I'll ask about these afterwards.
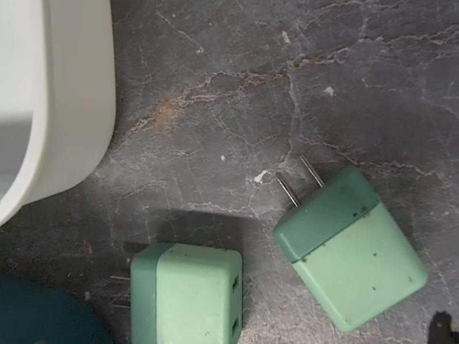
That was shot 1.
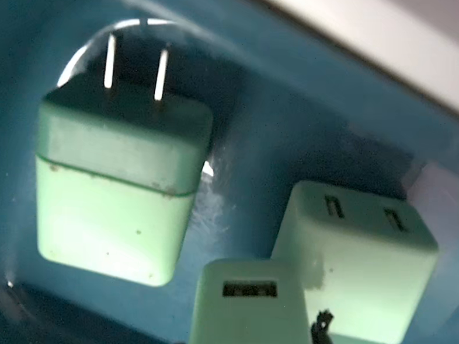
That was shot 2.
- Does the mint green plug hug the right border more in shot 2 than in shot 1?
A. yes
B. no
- B. no
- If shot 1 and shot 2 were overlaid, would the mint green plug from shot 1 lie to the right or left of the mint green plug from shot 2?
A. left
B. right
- B. right
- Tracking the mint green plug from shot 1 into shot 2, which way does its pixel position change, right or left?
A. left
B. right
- A. left
